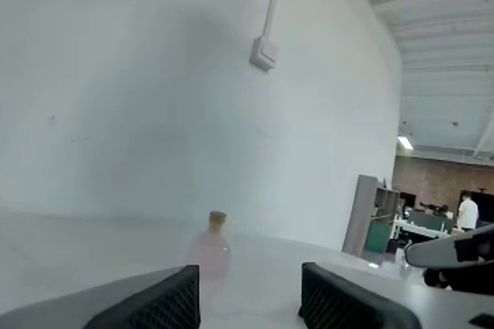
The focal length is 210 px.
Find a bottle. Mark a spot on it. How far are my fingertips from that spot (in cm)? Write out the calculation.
Where the fingertips would meet: at (261, 261), depth: about 11.0 cm
Bottle: at (212, 246), depth: about 34.1 cm
Ahead = object depth - fingertip depth = 34.1 - 11.0 = 23.1 cm
Right of the fingertips: about -6.8 cm
Down from the fingertips: about 8.5 cm
Straight-line distance = sqrt(ahead^2 + right^2 + down^2) = sqrt(23.1^2 + (-6.8)^2 + 8.5^2) = 25.5 cm
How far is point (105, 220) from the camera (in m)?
0.421
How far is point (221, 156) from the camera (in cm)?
60.8
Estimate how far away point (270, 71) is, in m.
0.684
